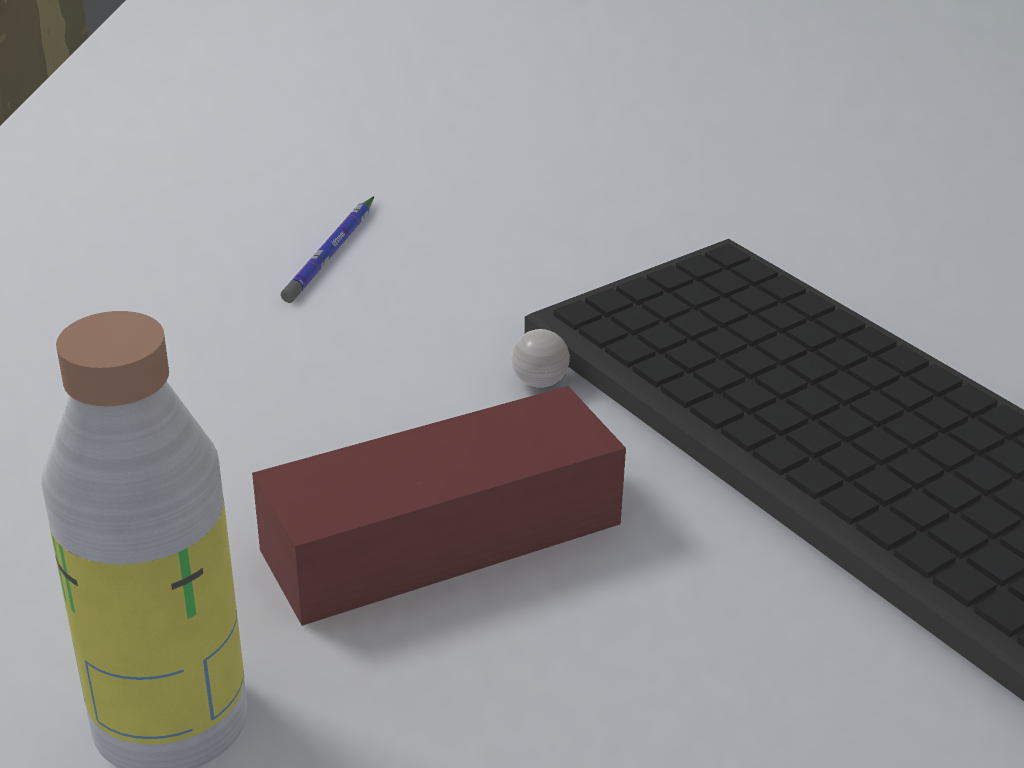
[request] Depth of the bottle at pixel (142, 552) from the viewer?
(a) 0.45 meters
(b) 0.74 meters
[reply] (a)
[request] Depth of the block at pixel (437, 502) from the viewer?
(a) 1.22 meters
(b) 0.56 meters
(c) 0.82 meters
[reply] (b)
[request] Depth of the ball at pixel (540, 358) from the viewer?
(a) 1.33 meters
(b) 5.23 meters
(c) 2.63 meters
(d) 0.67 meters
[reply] (d)
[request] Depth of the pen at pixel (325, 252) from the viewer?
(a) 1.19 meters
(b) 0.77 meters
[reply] (b)
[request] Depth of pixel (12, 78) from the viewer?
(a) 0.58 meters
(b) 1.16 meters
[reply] (b)
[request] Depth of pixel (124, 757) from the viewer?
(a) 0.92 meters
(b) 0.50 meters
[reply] (b)
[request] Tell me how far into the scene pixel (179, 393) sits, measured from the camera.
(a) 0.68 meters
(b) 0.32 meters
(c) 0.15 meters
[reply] (a)
